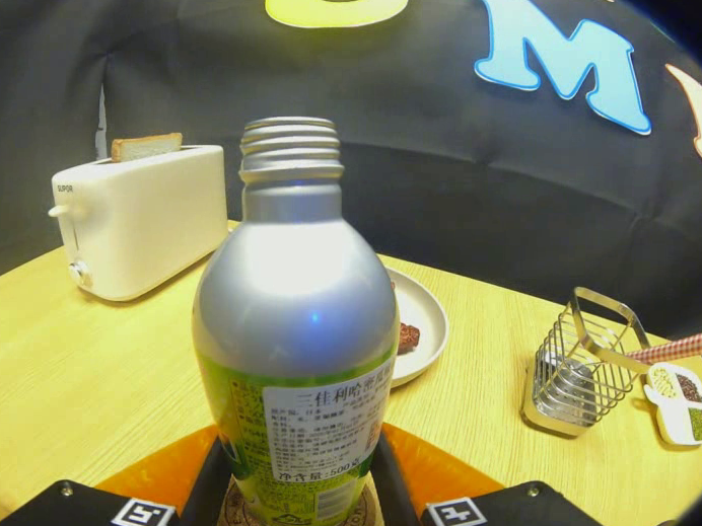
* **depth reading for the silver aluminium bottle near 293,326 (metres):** 0.072
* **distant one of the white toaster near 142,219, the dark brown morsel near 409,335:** white toaster
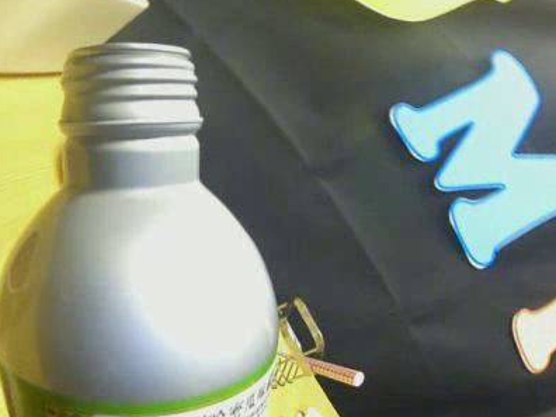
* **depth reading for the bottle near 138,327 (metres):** 0.069
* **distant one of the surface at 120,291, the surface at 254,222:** surface at 254,222
